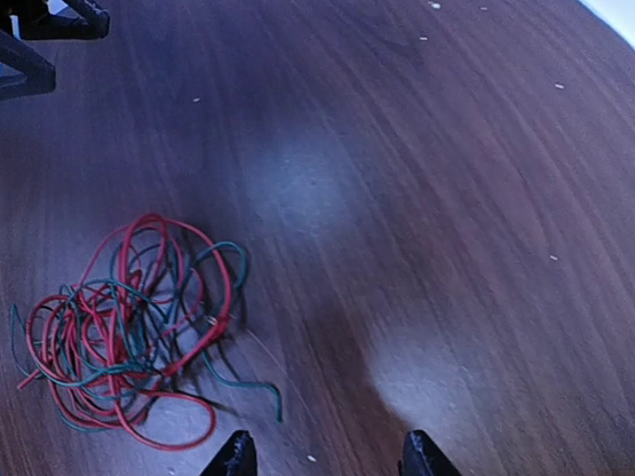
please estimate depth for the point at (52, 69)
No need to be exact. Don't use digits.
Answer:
one hundred thirty-eight millimetres
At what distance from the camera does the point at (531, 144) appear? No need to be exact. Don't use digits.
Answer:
two hundred forty-six millimetres
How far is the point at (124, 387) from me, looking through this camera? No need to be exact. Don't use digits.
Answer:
two hundred eight millimetres
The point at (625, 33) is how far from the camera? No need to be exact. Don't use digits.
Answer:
two hundred eighty millimetres
